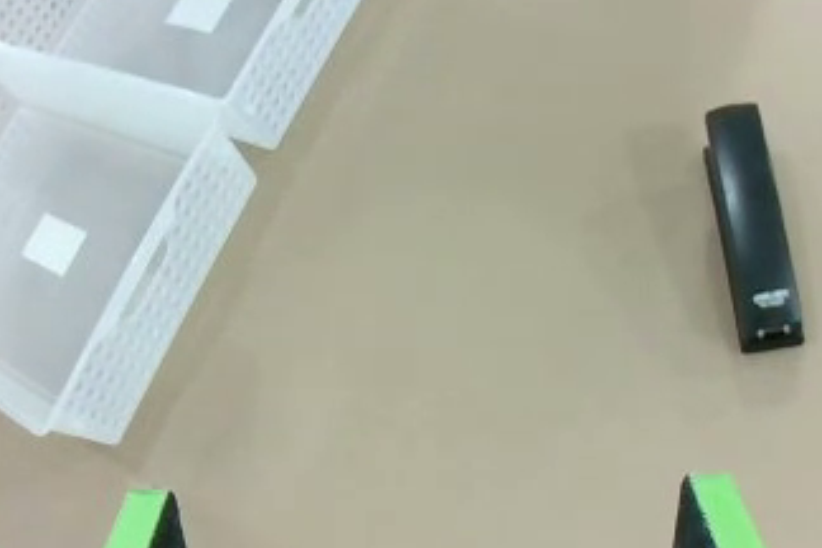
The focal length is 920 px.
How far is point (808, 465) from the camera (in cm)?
40.8
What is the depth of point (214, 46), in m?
0.653
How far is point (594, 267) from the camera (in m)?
0.489
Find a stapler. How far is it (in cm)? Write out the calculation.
Pixel: (752, 229)
Endpoints: (728, 105), (774, 349)
Size in the image = sqrt((774 - 728)^2 + (349 - 105)^2) = 248 px
Real size: about 12.2 cm
Distance from the camera = focal length * real size / size in the image = 920 * 12.2 / 248 = 45.3 cm
